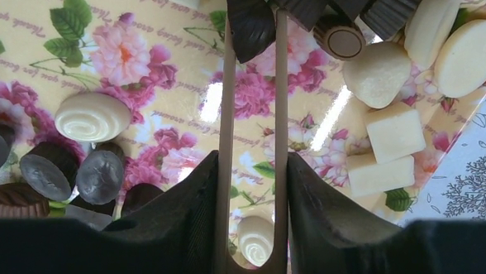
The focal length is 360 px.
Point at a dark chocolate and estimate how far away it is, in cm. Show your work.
Pixel: (250, 24)
Opposite edges: (230, 29), (274, 21)
Size in pixels = √((274 − 230)² + (29 − 21)²) = 45 px
Actual size ≈ 1.9 cm
Depth = focal length × actual size ÷ size in pixels = 360 × 1.9 ÷ 45 = 15.2 cm
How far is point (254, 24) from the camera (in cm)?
14.9
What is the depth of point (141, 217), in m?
0.079
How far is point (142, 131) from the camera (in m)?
0.201
